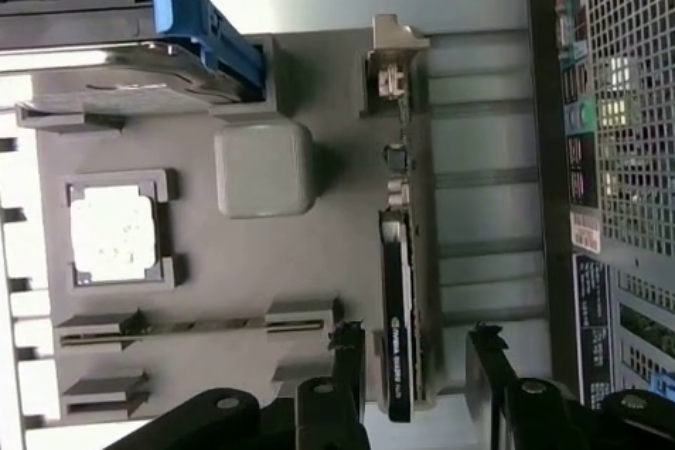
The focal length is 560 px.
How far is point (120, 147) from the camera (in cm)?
30.6
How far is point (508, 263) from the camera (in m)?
0.319
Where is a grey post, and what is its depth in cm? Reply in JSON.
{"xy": [263, 167], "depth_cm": 16.9}
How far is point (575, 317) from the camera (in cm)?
30.6
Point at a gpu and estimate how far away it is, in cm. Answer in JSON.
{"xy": [398, 303], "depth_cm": 23.8}
